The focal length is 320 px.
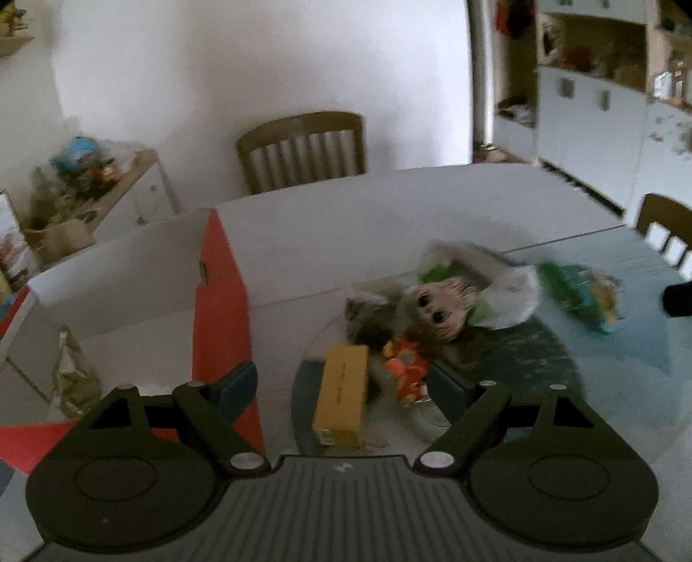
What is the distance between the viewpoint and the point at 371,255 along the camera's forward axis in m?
0.380

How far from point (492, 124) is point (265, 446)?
3249 mm

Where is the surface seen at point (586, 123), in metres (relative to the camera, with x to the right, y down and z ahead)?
(1.670, -1.124, 1.523)

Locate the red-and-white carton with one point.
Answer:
[220, 294]

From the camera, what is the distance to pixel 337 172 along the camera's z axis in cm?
116.2

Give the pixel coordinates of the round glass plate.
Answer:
(540,359)

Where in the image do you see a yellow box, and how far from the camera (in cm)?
(341, 396), 20.8 cm

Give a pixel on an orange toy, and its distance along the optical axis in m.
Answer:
(406,368), 0.220 m

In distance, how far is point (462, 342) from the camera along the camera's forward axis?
0.245 m

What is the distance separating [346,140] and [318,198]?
0.698 metres

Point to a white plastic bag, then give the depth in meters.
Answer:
[510,298], 0.244 meters

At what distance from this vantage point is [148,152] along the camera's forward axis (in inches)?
38.28

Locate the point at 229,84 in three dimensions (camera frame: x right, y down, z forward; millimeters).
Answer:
(-399, -716, 925)

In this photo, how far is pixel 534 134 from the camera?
2088mm

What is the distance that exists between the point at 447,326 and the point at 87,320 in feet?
1.322

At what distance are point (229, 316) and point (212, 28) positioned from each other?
110.7 centimetres

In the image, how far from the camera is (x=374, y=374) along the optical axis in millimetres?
254

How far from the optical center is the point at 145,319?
33.3cm

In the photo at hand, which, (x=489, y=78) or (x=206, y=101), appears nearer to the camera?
(x=206, y=101)

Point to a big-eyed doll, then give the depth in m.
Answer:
[437,307], 0.249 m

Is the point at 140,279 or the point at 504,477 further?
the point at 140,279

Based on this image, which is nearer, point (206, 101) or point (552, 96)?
point (206, 101)

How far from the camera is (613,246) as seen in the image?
34.1cm
